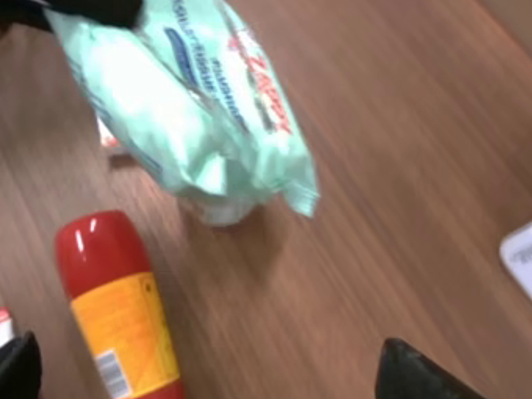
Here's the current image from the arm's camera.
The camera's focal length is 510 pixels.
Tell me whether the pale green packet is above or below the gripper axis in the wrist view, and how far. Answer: 3.4 cm up
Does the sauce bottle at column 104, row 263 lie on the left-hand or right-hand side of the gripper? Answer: Left
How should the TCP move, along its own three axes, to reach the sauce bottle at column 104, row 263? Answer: 6.8 cm left; 11.5 cm down; 20.1 cm forward
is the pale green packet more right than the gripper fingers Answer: No
